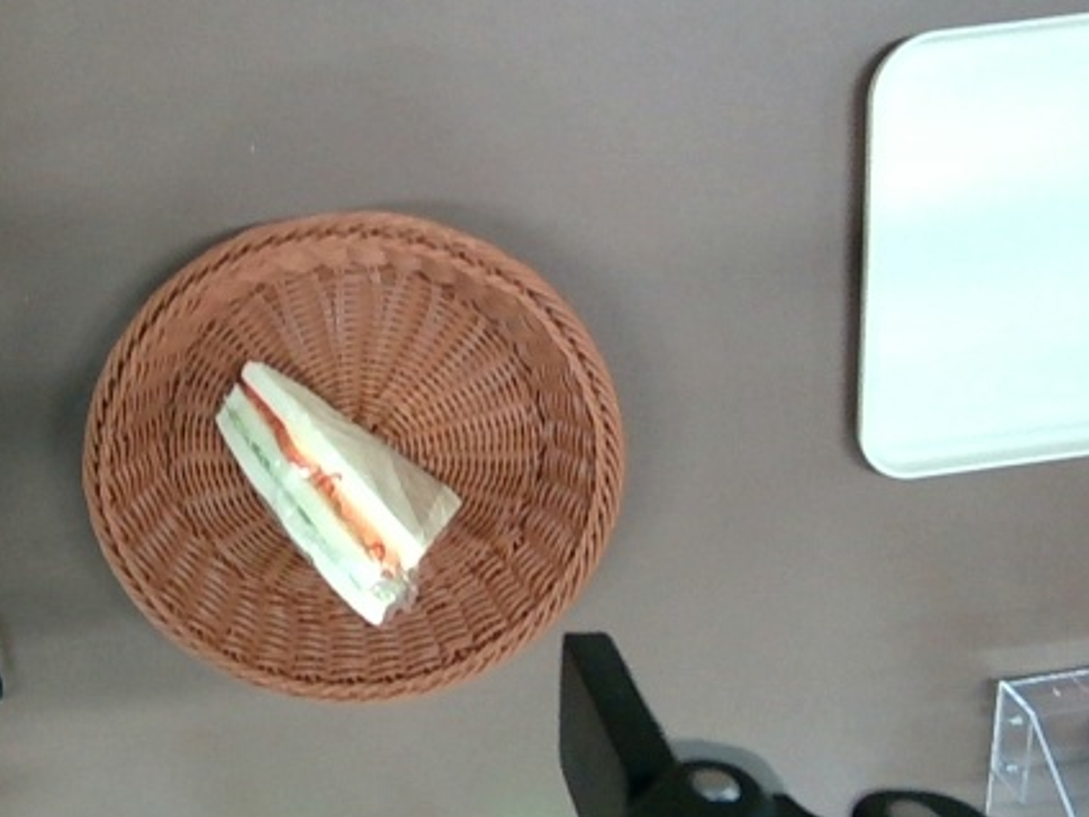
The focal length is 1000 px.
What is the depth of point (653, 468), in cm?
60.9
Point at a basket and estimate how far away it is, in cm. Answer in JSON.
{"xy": [168, 543], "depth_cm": 57.5}
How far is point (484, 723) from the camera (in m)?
0.661
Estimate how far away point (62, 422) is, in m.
0.581
